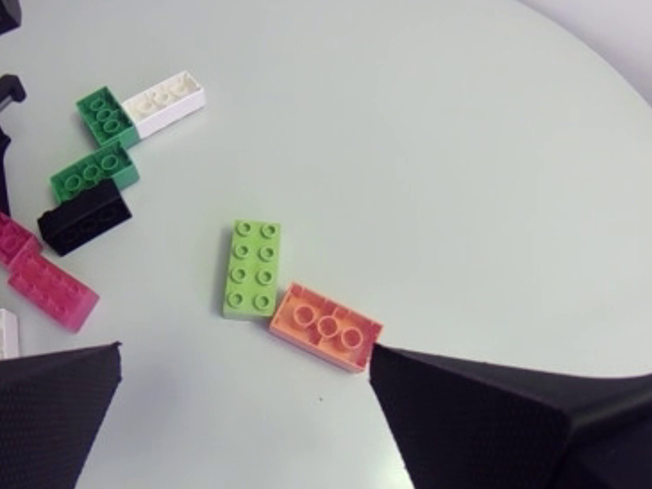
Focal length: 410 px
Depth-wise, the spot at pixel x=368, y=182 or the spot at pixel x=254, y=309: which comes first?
the spot at pixel x=254, y=309
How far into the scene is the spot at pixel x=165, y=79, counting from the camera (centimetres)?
about 33.0cm
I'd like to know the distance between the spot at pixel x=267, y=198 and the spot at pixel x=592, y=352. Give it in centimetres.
about 30.1cm
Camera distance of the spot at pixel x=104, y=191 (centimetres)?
about 24.3cm
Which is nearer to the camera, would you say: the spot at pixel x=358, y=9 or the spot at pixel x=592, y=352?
the spot at pixel x=592, y=352
